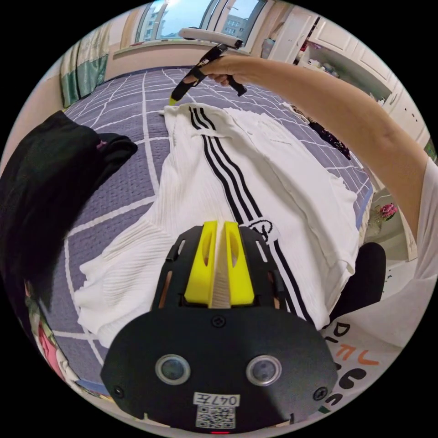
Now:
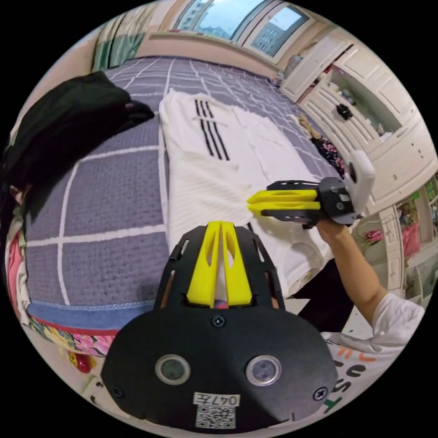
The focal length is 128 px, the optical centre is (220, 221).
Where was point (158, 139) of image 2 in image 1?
[155, 181]
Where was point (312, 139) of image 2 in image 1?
[310, 124]
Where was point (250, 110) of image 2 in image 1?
[244, 109]
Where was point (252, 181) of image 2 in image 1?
[279, 206]
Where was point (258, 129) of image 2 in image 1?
[262, 132]
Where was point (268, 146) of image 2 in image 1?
[279, 150]
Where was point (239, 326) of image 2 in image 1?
on the gripper
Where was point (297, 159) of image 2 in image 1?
[308, 155]
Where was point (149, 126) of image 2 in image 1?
[139, 164]
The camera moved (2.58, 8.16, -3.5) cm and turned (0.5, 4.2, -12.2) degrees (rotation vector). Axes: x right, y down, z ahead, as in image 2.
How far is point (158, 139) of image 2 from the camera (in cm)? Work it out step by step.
In image 1: (155, 181)
Lens distortion: too large to triangulate
Depth by eye ≈ 20.3 cm
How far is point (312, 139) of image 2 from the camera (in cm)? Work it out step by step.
In image 1: (310, 124)
Lens distortion: too large to triangulate
Depth by eye ≈ 66.5 cm
